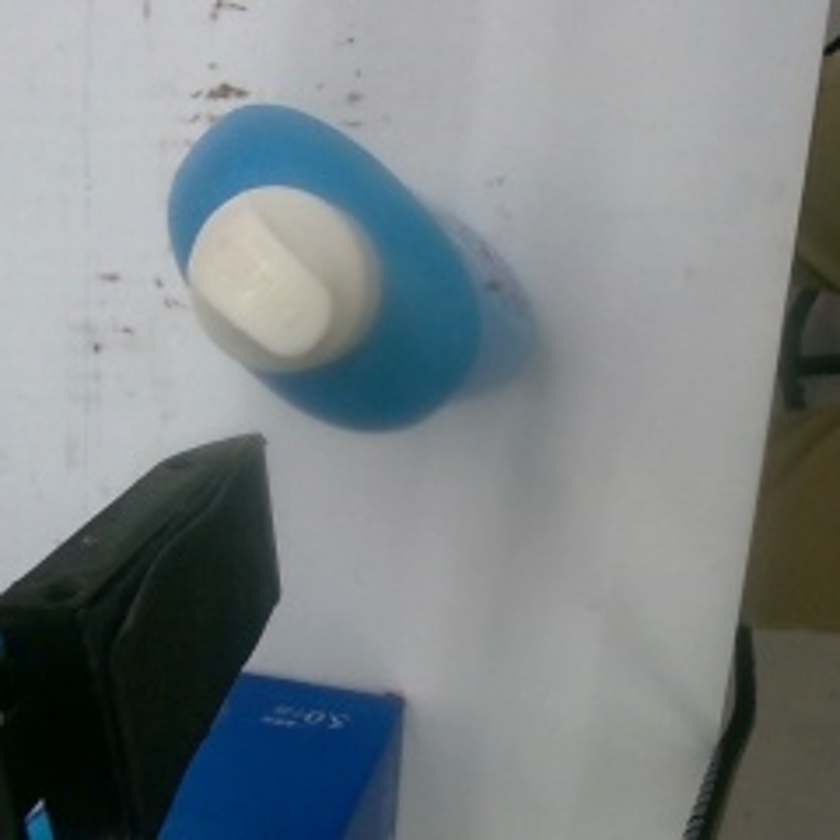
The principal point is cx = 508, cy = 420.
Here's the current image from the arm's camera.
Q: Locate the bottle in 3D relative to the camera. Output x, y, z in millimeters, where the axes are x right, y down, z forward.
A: (-25, -20, 131)
